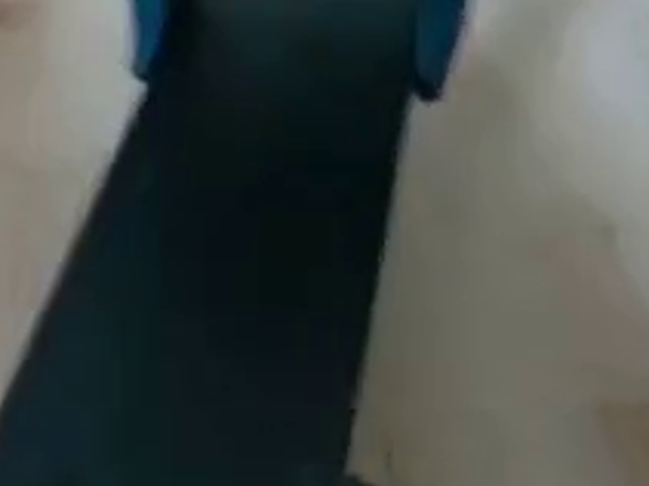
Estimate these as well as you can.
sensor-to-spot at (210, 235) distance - 15.3cm.
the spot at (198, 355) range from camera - 13.3cm.
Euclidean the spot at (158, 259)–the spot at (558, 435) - 13.1cm.
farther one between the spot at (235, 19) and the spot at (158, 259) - The spot at (235, 19).
